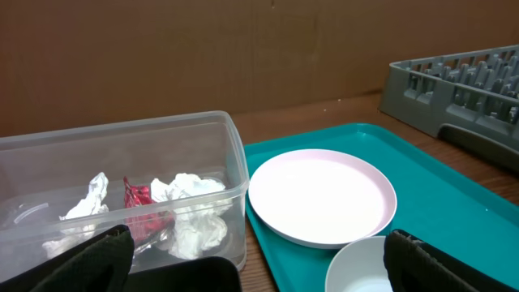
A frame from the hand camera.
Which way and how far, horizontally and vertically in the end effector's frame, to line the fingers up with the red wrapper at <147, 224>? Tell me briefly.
You'd move 0.094 meters left and 0.083 meters down.
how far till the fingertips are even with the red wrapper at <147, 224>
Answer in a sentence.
In the gripper's forward direction, the gap from the tips to the red wrapper at <147, 224> measures 0.099 meters.
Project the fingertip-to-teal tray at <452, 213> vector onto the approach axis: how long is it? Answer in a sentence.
The along-axis distance from the fingertips to the teal tray at <452, 213> works out to 0.184 meters.
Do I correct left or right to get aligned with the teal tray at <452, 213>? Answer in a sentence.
In this image, the teal tray at <452, 213> sits on the gripper's right.
